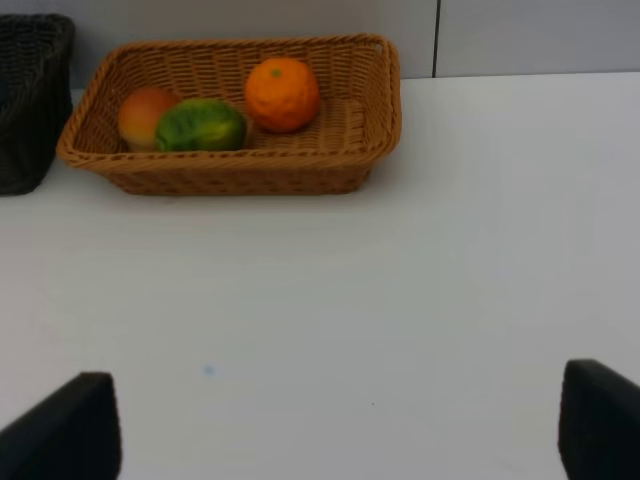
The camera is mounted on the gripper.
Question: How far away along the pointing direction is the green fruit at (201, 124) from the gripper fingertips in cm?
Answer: 42.8 centimeters

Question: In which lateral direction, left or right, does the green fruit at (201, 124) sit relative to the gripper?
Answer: Left

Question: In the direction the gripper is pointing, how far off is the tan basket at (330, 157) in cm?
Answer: 37.6 centimeters

